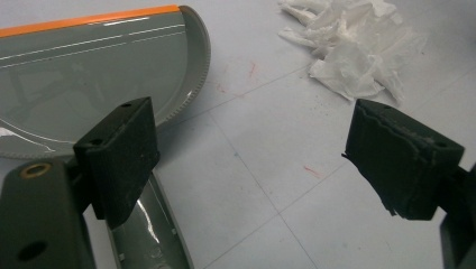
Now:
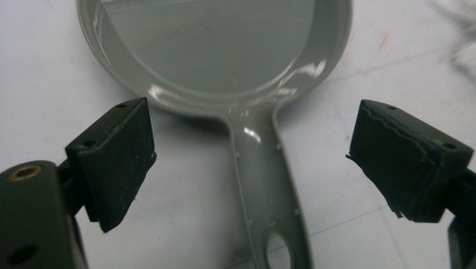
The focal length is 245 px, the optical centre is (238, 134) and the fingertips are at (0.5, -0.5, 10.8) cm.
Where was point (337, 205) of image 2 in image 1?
[237, 221]
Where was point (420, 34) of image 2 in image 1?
[280, 60]
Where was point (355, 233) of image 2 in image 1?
[260, 245]
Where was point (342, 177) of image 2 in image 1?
[238, 192]
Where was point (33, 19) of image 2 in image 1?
out of view
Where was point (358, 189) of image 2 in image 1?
[255, 200]
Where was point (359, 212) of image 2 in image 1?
[260, 222]
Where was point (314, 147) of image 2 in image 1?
[205, 170]
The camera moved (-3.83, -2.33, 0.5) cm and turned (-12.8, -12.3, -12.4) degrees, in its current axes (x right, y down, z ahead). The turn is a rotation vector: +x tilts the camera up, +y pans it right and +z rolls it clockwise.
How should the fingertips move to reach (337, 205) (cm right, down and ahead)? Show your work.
Match in image 1: (237, 221)
Lens distortion: small
With the camera's turn undone = (237, 221) rotated by (12.8, 12.3, 12.4) degrees = (276, 167)
Shift in x = 276 - 337 = -61 px
Pixels from centre = 276 - 238 = 38 px
Depth = (focal length * move right - pixels from centre * move ahead) / shift = (245 * (-3.83) - 38 * 0.5) / (-61) = (-938.35 - 19) / (-61) = -957.35 / (-61) = 15.7 cm
Right of the camera = (x - centre x) * depth / focal length = (337 - 238) * 15.7 / 245 = 6.3 cm
Down from the camera = (y - centre y) * depth / focal length = (205 - 134) * 15.7 / 245 = 4.5 cm
Offset = (right, down, depth) - fingertips = (6.3, 4.5, 15.7) - (0.5, -0.5, 10.8) = (5.8, 5.0, 4.9) cm
Would the fingertips close on that exact spot? no
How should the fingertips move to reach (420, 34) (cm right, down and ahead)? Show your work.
Match in image 1: (280, 60)
Lens distortion: small
With the camera's turn undone = (280, 60) rotated by (12.8, 12.3, 12.4) degrees = (369, 6)
Shift in x = 369 - 420 = -51 px
Pixels from centre = 369 - 238 = 131 px
Depth = (focal length * move right - pixels from centre * move ahead) / shift = (245 * (-3.83) - 131 * 0.5) / (-51) = (-938.35 - 65.5) / (-51) = -1003.85 / (-51) = 19.7 cm
Right of the camera ≈ 14.9 cm
Down from the camera ≈ -8.2 cm
Offset = (right, down, depth) - fingertips = (14.9, -8.2, 19.7) - (0.5, -0.5, 10.8) = (14.4, -7.7, 8.9) cm
Would the fingertips close on that exact spot? no
